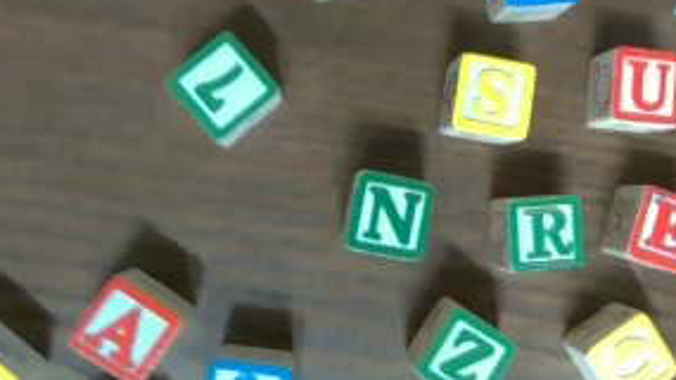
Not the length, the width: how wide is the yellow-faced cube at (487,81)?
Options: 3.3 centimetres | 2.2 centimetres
3.3 centimetres
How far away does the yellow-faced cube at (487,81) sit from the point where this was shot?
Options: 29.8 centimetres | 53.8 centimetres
29.8 centimetres
